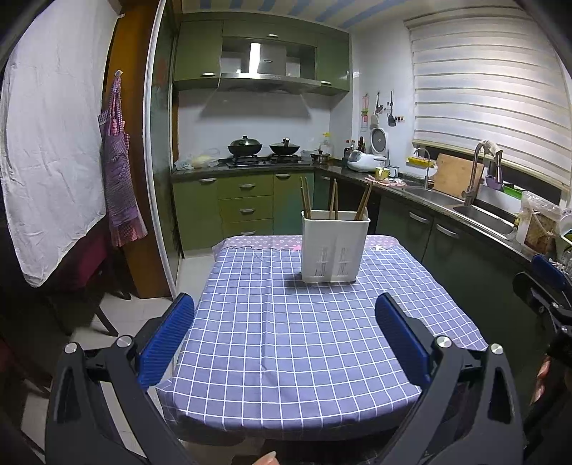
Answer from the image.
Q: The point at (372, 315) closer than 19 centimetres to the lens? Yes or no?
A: No
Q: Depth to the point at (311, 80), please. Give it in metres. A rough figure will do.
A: 1.69 metres
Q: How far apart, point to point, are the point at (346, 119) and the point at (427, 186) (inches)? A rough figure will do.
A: 49 inches
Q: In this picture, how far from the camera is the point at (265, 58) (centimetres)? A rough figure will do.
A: 162 centimetres
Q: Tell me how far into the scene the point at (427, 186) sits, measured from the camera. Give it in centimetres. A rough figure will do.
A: 130 centimetres
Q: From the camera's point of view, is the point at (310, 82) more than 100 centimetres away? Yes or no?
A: Yes
